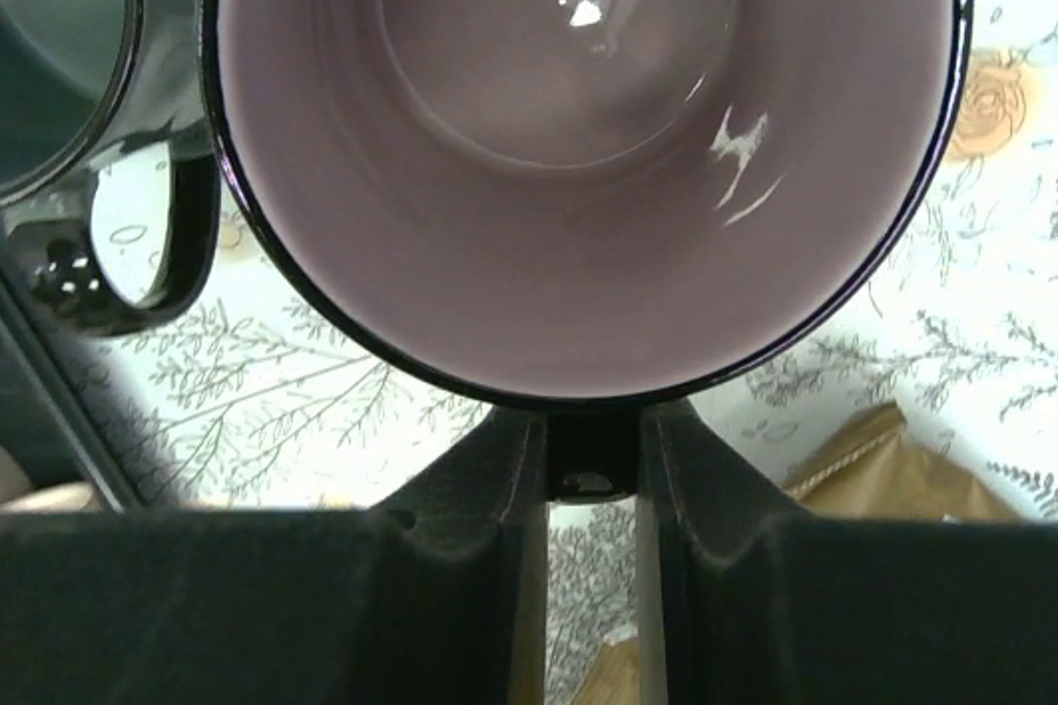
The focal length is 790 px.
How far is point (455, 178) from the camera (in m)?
0.137
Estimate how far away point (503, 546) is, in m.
0.065
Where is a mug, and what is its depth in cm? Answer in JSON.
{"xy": [586, 68], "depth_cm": 15.2}
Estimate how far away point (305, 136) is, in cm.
10.3
